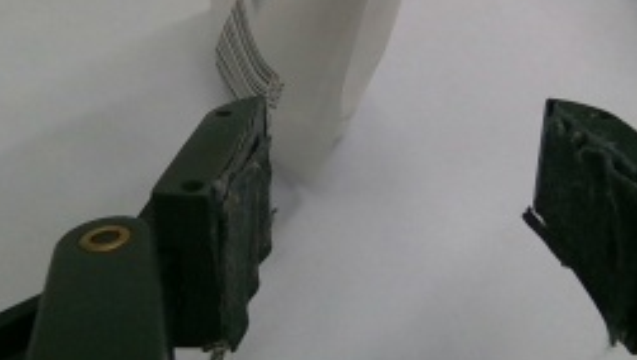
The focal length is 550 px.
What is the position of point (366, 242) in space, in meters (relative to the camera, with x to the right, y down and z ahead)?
(0.014, 0.018, 0.160)

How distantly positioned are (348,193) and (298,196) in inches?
0.63

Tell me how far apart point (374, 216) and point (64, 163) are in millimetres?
84

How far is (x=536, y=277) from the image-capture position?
0.174 m

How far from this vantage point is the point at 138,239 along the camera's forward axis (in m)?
0.072

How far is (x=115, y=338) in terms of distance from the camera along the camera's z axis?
0.188 ft

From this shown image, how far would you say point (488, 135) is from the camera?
192mm

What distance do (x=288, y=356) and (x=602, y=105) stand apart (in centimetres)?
16.5

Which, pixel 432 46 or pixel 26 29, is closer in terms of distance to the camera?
pixel 26 29

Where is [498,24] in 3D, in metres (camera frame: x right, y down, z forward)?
(0.074, -0.064, 0.218)

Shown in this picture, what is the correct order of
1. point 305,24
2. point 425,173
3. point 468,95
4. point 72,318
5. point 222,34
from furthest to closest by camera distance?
point 468,95, point 425,173, point 222,34, point 305,24, point 72,318

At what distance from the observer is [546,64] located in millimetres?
218

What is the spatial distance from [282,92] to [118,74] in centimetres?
5.6

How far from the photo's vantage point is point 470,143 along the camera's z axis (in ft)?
0.615

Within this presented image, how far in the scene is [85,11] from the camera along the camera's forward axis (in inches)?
6.29

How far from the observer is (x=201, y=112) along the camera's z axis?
0.159 meters

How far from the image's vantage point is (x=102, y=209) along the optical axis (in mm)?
140

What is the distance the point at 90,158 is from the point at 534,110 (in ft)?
0.507

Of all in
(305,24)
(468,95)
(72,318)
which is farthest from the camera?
(468,95)

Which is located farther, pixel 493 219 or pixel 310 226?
pixel 493 219

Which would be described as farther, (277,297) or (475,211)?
(475,211)

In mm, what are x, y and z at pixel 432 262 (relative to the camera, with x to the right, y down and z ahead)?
(34, 24, 164)
